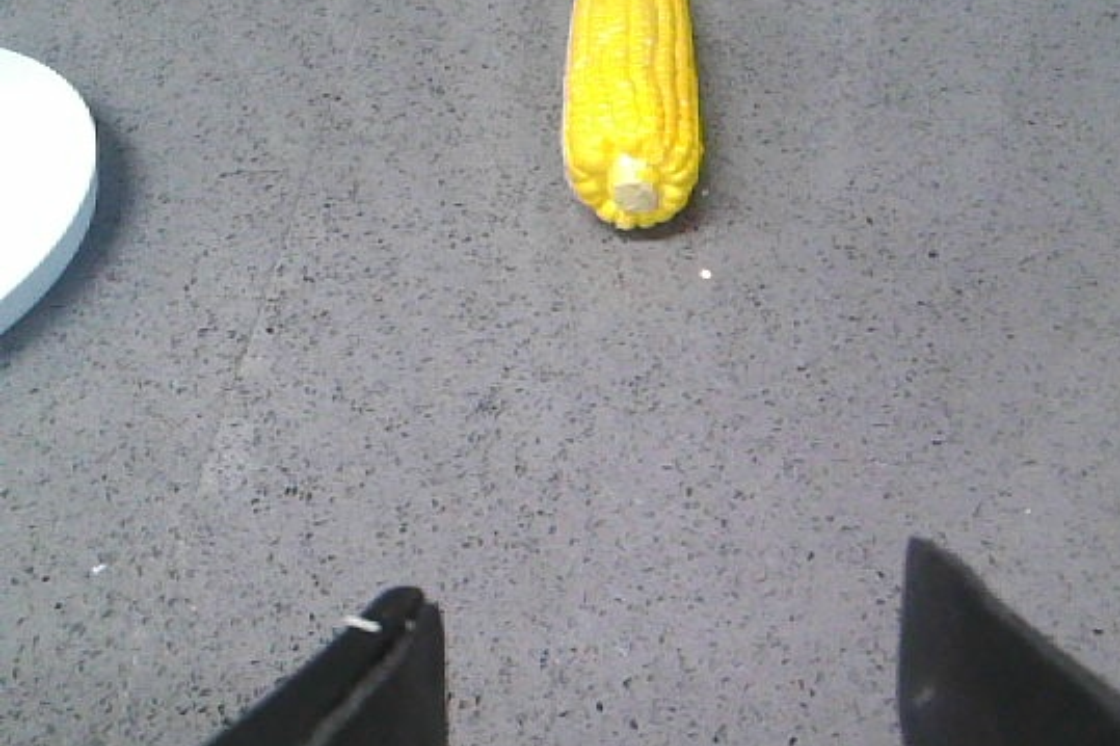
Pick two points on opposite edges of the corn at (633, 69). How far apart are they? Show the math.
Actual size ≈ 4.7 cm
Endpoints: (566, 69), (695, 69)
Size in the image = 695 − 566 = 129 px
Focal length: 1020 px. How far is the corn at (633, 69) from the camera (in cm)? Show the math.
Distance = focal length × actual size / size in the image = 1020 × 4.7 / 129 = 37.2 cm
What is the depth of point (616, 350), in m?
0.346
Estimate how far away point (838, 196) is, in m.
0.390
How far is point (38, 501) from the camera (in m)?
0.311
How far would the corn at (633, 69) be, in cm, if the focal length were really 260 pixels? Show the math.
Distance = focal length × actual size / size in the image = 260 × 4.7 / 129 = 9.5 cm
